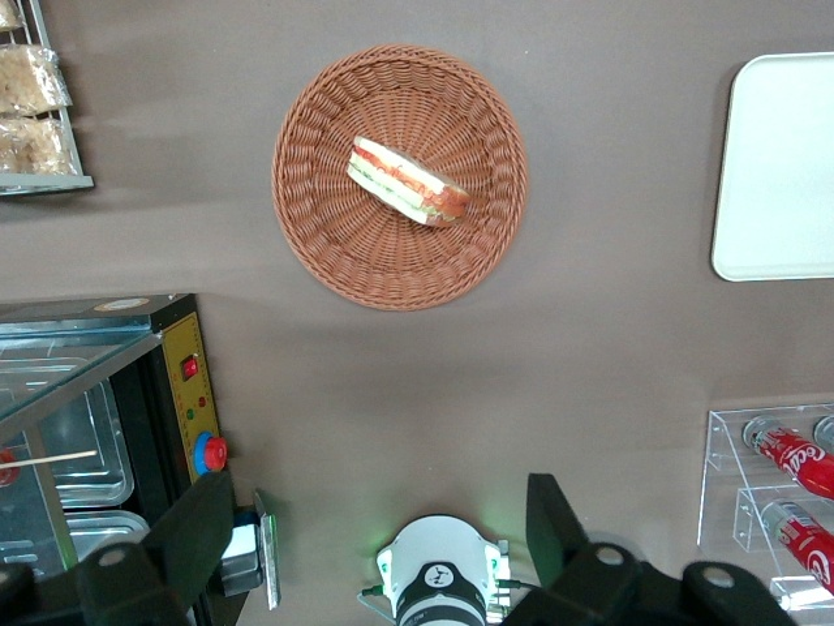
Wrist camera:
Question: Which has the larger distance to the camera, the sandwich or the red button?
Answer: red button

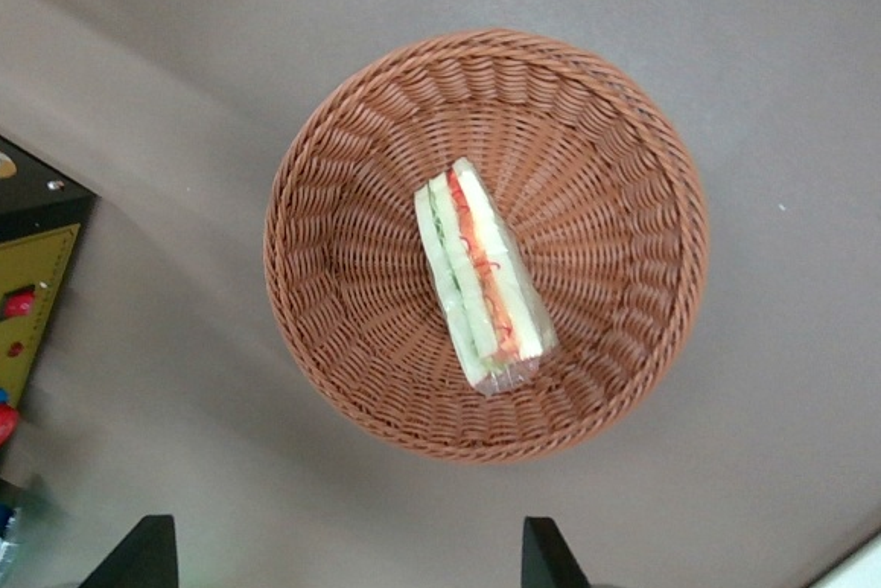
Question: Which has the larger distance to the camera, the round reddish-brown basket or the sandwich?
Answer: round reddish-brown basket

